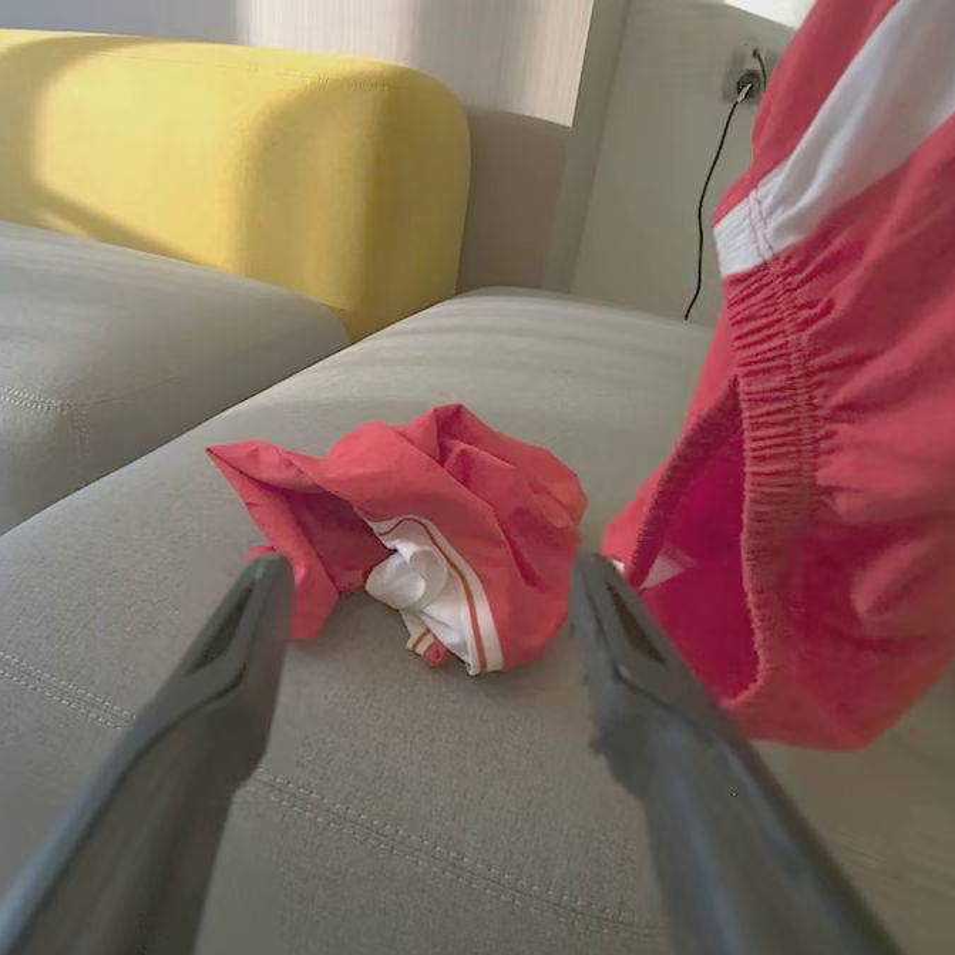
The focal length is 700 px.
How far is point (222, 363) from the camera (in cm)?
83.4
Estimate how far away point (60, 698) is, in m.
0.379
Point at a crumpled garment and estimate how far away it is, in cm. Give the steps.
Pixel: (456, 497)
Edges: (388, 424), (430, 662)
Size in the image = √((430 − 388)² + (662 − 424)²) = 242 px
Real size ≈ 13.1 cm
Distance = focal length × real size / size in the image = 700 × 13.1 / 242 = 37.9 cm
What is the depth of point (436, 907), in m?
0.314
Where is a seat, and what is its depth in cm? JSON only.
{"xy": [397, 796], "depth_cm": 33.5}
